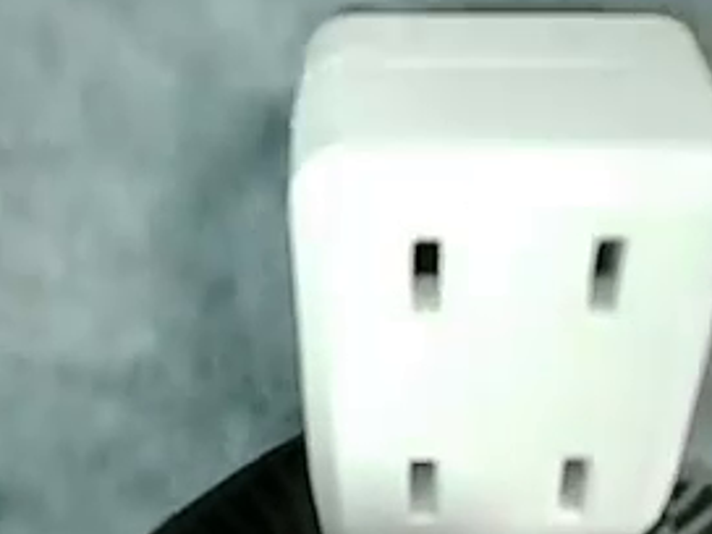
**Question:** For this image, determine the depth of the white outlet socket at (511,299). Answer in a sentence.
**Answer:** I'd estimate 3.2 inches.

**Question:** What is the depth value of pixel (608,506)? Tell me briefly.
**Answer:** Depth: 3.9 inches.

**Question:** Between the white outlet socket at (511,299) and pixel (579,19), what's the distance? Tell me briefly.
**Answer:** ~0.8 inches

**Question:** How far do you reckon pixel (553,176) is from pixel (692,333)? Tell me briefly.
**Answer:** Just about 0.7 inches.

**Question:** Tell me the distance from the viewpoint to pixel (553,176). Answer in a sentence.
**Answer:** That's 3.0 inches.

**Question:** What is the distance between the camera and pixel (388,61)? Tell me briefly.
**Answer:** Close to 3.2 inches.

**Question:** I want to know how far pixel (579,19) is from the camera. Answer in a sentence.
**Answer:** The camera is 3.3 inches from pixel (579,19).

